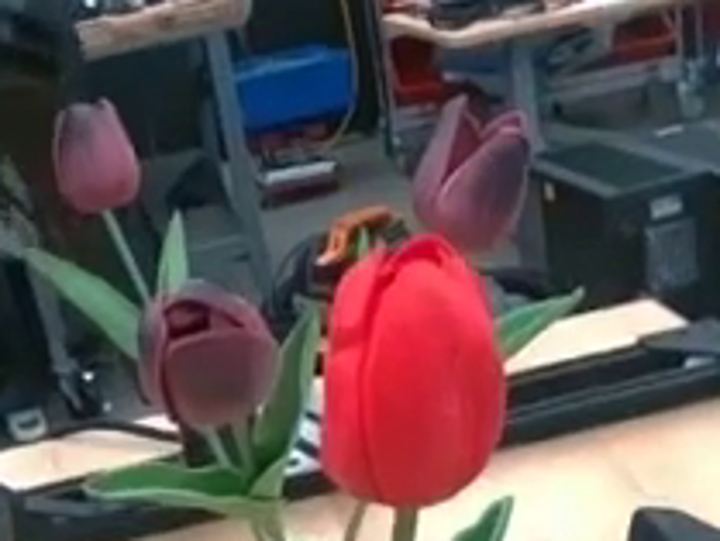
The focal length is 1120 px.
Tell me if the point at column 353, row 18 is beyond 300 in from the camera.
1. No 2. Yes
1.
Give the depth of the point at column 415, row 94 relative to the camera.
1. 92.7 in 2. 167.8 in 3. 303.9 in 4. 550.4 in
2.
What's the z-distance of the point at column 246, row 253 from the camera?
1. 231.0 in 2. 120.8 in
2.
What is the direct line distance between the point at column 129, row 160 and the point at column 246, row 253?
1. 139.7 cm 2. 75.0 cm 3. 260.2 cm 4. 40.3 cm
3.
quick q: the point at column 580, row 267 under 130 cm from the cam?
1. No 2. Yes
1.
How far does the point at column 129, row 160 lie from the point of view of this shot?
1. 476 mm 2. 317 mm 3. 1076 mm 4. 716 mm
1.
